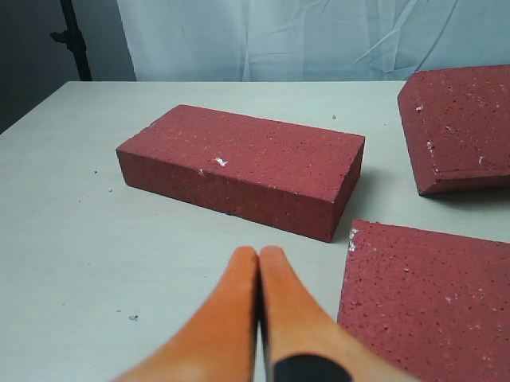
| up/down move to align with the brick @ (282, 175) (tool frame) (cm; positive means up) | -5.8 |
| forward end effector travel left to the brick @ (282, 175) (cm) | 23.9 |
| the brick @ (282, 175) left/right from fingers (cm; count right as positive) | 2.4 |
